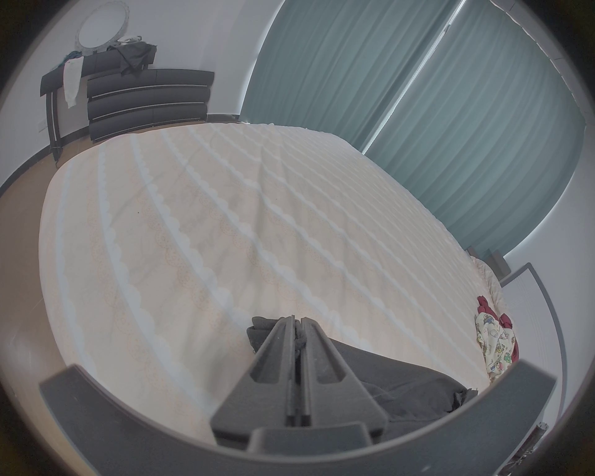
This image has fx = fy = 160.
[request] Ranking the surface at <399, 282> and the surface at <225, 216> by distance from the camera, which comes out farther?
[reply] the surface at <399, 282>
[request] Ranking the surface at <168, 260> and the surface at <394, 302> by distance from the camera, which comes out farther?
[reply] the surface at <394, 302>
[request] Ranking the surface at <334, 185> and the surface at <238, 352> by distance from the camera, which comes out farther?
[reply] the surface at <334, 185>
[request] What's the camera's distance to the surface at <205, 222>? No need to be exact.
[reply] 0.19m
